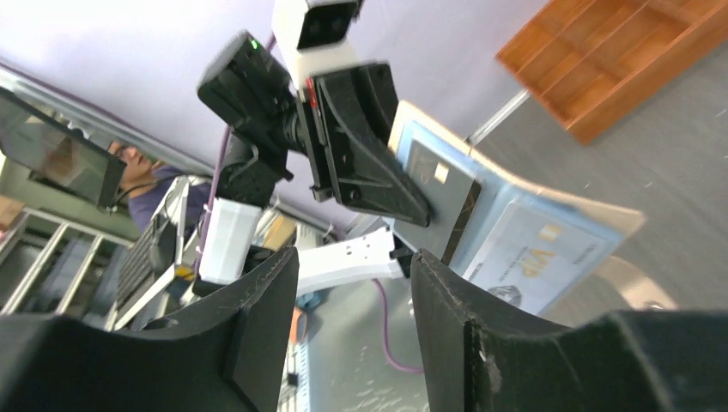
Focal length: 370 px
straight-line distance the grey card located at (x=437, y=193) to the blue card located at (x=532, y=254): 0.067 m
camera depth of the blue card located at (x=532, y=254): 0.219 m
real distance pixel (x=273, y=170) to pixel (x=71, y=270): 4.048 m
